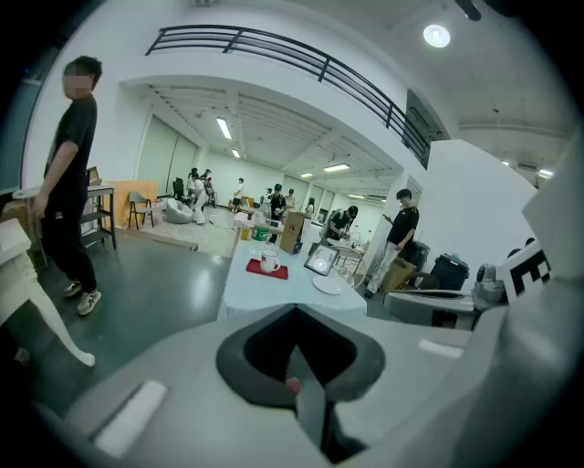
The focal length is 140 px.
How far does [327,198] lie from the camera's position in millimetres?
4974

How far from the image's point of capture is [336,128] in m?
2.048

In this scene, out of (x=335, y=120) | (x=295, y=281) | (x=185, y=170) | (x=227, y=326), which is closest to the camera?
(x=227, y=326)

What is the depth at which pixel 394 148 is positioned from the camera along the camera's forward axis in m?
1.932

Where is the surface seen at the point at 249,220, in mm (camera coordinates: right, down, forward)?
(-765, -255, 2325)

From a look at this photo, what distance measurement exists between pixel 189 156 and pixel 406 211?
6485 mm

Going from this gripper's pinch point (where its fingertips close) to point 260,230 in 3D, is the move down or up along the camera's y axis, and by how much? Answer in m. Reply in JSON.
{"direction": "up", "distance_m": 0.078}

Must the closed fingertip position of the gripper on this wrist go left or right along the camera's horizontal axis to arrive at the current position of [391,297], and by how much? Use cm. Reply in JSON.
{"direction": "right", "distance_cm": 10.5}

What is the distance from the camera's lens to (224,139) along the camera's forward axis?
379.2 cm

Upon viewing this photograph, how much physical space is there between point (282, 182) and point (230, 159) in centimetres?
222.3

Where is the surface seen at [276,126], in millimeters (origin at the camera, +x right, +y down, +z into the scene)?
(-399, -2483, 2652)

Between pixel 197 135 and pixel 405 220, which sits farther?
pixel 197 135

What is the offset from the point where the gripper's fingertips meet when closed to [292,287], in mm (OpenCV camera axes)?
(-13, 169, 457)

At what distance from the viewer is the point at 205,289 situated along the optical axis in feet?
3.876

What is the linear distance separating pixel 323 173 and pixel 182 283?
4861 millimetres

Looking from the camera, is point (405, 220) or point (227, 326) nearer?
point (227, 326)

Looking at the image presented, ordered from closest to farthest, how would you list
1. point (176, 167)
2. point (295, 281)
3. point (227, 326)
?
point (227, 326), point (295, 281), point (176, 167)

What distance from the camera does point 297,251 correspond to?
97.2 cm

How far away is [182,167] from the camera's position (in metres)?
3.733

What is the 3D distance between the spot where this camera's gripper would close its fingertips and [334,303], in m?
0.497

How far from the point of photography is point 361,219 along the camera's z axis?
15.438 ft

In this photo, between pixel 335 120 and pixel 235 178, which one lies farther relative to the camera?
pixel 235 178

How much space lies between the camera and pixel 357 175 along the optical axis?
150.89 inches

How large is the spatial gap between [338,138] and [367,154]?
2.498 ft

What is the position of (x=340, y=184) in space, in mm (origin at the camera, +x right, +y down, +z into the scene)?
(1732, -1881, 4736)

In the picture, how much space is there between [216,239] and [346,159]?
12.463 ft

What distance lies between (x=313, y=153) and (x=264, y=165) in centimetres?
219.8
